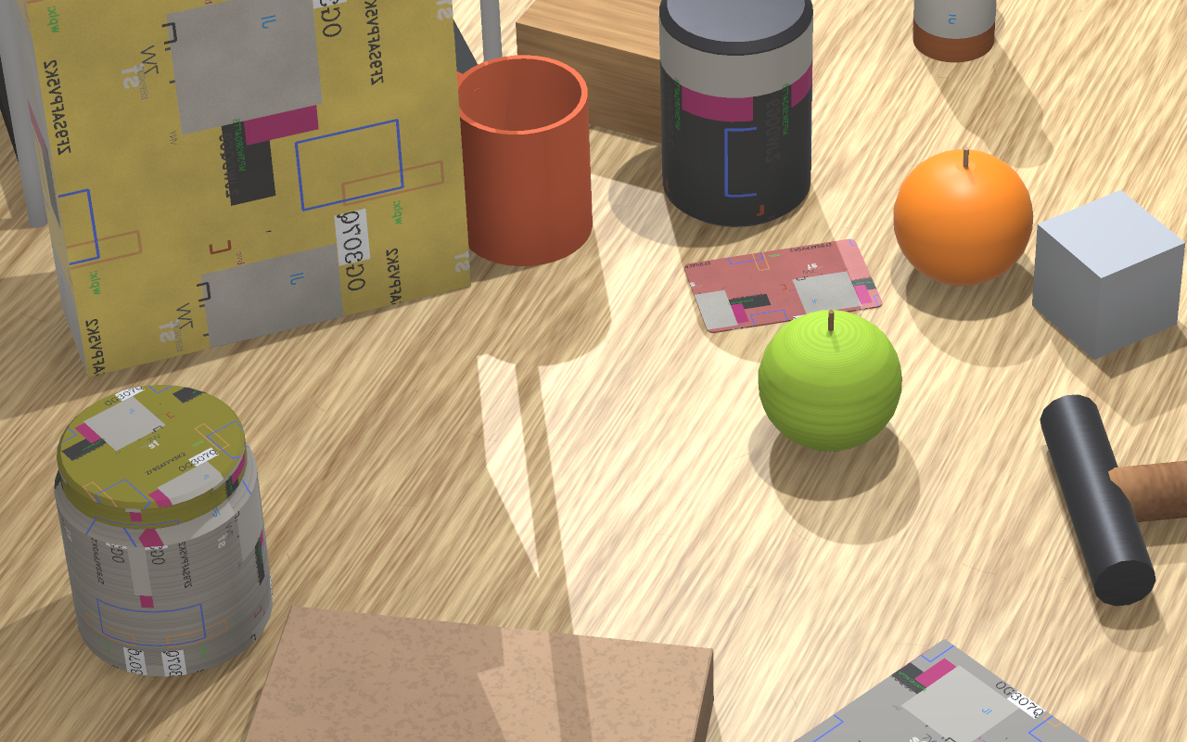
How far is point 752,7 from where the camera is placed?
1630 millimetres

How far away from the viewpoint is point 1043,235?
159.3cm

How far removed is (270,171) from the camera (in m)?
1.567

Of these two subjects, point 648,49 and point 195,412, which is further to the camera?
point 648,49

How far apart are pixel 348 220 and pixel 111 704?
0.917ft

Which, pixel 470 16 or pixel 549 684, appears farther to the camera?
pixel 470 16

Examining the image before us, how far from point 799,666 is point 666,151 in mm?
332

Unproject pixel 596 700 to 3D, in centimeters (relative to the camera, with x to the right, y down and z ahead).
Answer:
(0.1, 13.4, 138.7)

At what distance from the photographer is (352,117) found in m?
1.564

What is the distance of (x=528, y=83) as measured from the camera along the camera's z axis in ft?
5.467

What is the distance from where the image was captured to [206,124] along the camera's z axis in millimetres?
1539

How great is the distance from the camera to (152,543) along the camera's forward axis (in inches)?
54.91

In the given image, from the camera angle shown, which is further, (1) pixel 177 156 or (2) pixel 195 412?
(1) pixel 177 156

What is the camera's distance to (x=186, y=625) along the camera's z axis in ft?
4.677

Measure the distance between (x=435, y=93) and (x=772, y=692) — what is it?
0.332m

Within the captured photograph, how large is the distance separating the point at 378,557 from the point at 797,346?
0.208 metres

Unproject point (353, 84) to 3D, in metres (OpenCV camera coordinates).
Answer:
(-0.109, -0.130, 1.553)
